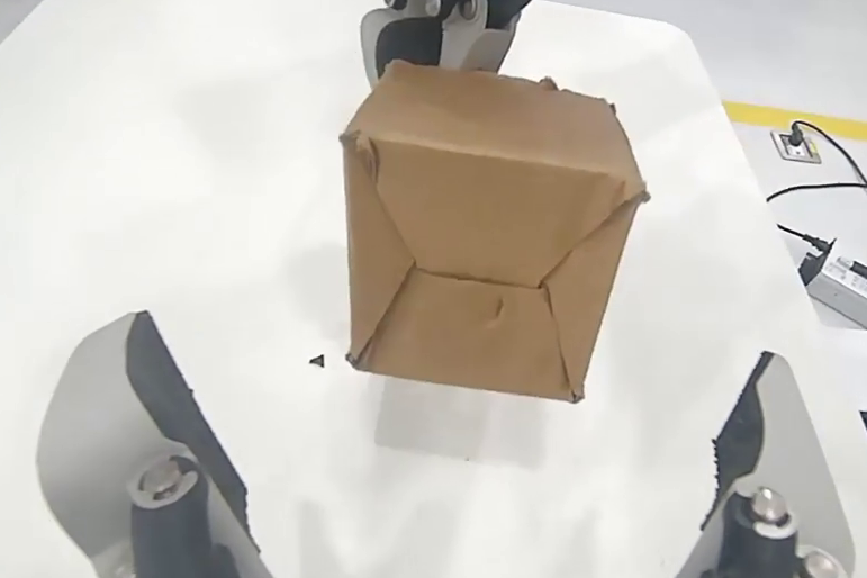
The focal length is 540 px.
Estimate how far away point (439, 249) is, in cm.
15.7
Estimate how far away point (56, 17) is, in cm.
41.7
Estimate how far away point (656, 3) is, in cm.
192.6
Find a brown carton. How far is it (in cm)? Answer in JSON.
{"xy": [493, 196], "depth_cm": 14.3}
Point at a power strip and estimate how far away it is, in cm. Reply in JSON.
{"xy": [838, 278], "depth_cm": 111.7}
